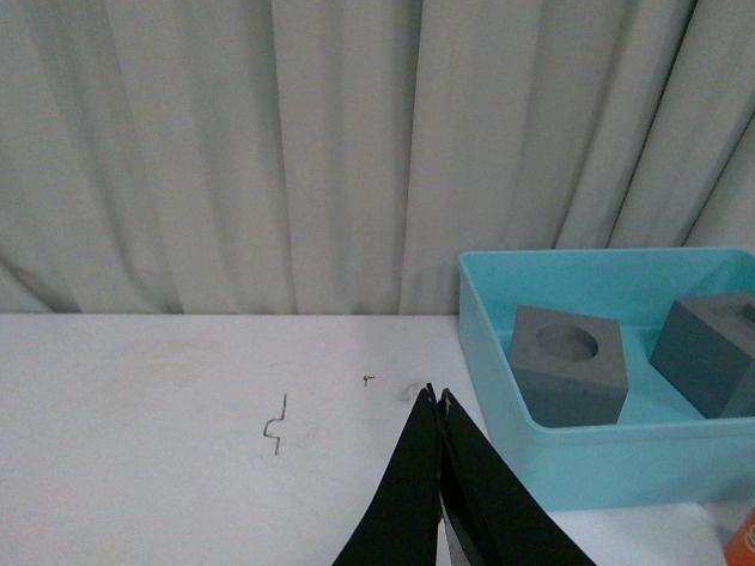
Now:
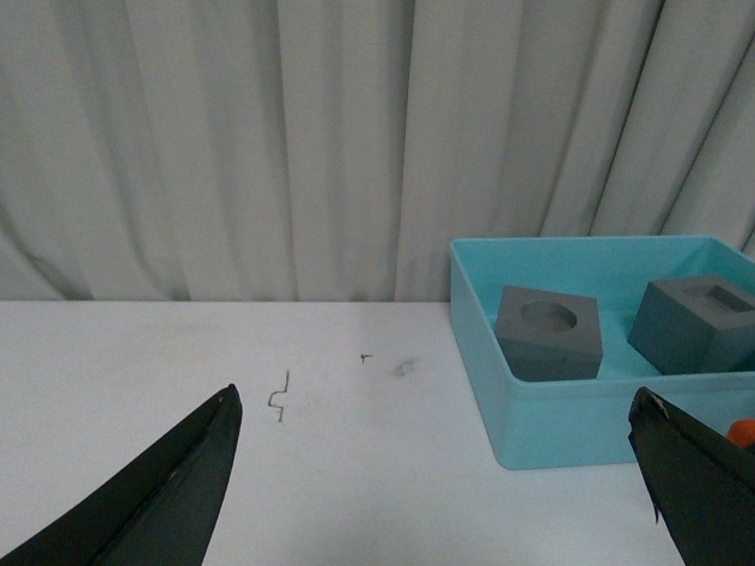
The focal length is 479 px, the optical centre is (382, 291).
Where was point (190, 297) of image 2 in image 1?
[183, 310]
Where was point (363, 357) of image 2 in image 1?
[365, 379]
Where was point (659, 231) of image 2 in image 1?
[684, 241]
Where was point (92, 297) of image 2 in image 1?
[79, 309]
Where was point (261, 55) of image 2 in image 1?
[254, 54]
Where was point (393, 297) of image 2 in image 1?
[397, 310]
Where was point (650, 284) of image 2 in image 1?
[676, 302]
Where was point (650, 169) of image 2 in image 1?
[677, 177]
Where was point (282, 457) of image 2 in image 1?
[278, 497]
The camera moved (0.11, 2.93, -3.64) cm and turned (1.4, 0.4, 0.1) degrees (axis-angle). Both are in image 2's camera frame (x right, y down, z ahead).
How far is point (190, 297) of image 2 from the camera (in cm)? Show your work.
Same point in image 1: (183, 310)
Lens distortion: small
Without the rotation = (183, 310) rotated by (-1.4, -0.4, -0.1) degrees = (179, 322)
Parallax in y = 322 − 297 = 25 px
Pixels from centre = 322 − 291 = 31 px
Depth = (focal length × move down − pixels from centre × move ahead) / parallax = (479 × 2.93 − 31 × (-3.64)) / 25 = (1403.47 − (-112.84)) / 25 = 1516.31 / 25 = 60.7 cm
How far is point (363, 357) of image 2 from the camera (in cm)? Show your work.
Same point in image 1: (365, 379)
Lens distortion: small
Without the rotation = (365, 379) rotated by (-1.4, -0.4, -0.1) degrees = (362, 391)
Parallax in y = 391 − 357 = 34 px
Pixels from centre = 391 − 291 = 100 px
Depth = (focal length × move down − pixels from centre × move ahead) / parallax = (479 × 2.93 − 100 × (-3.64)) / 34 = (1403.47 − (-364)) / 34 = 1767.47 / 34 = 52.0 cm
